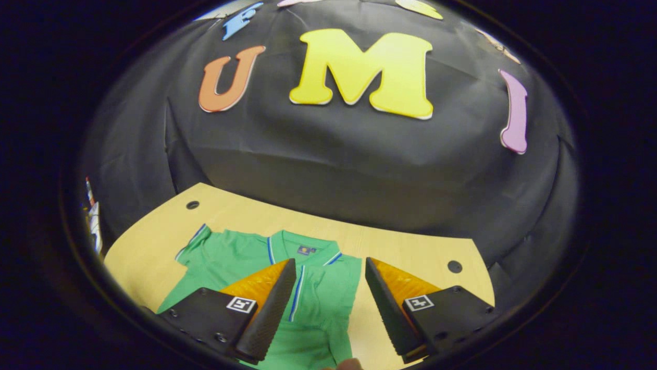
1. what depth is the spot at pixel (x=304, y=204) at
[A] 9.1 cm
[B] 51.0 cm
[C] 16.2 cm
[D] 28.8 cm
B
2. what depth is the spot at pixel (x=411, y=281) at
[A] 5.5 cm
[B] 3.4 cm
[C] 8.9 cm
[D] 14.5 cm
C
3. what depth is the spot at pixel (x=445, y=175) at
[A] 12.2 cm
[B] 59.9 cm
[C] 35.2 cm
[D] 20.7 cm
C
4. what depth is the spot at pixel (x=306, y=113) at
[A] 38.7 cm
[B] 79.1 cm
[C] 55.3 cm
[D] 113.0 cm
A
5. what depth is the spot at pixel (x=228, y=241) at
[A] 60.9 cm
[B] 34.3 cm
B
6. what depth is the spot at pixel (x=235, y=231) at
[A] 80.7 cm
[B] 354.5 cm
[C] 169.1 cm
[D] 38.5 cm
D
